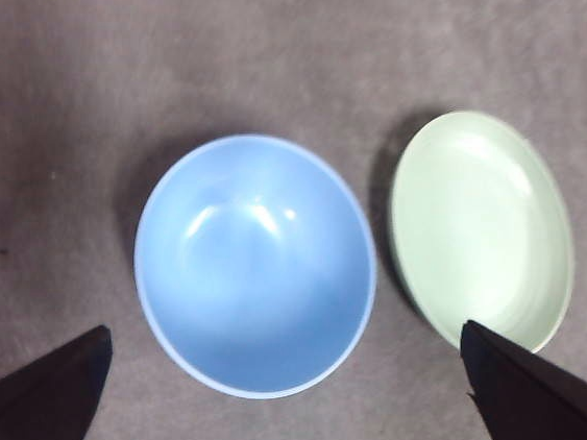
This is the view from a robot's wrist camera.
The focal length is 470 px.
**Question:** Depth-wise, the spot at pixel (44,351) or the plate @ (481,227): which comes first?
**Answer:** In the comparison between the spot at pixel (44,351) and the plate @ (481,227), the closer to the camera is the spot at pixel (44,351).

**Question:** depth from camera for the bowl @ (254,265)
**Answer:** The bowl @ (254,265) lies at roughly 29.7 cm from the camera.

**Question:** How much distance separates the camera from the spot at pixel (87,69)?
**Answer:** The image puts the spot at pixel (87,69) at a depth of 27.6 cm.

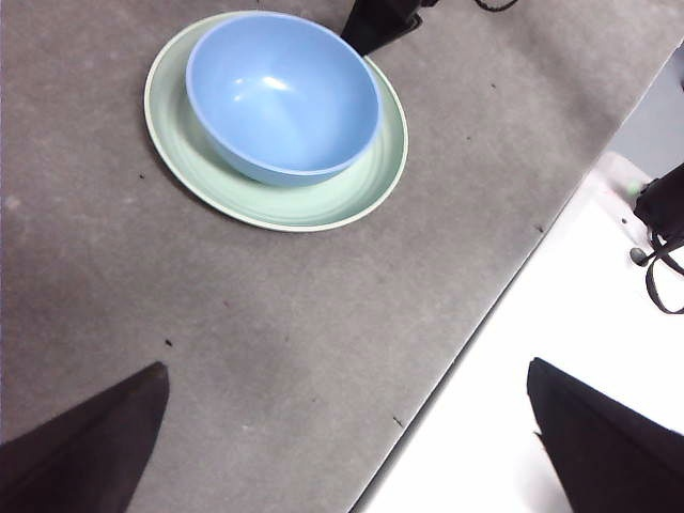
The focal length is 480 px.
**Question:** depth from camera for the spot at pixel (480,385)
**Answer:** The spot at pixel (480,385) lies at roughly 35.5 cm from the camera.

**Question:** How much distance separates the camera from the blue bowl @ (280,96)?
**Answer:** The image puts the blue bowl @ (280,96) at a depth of 39.9 cm.

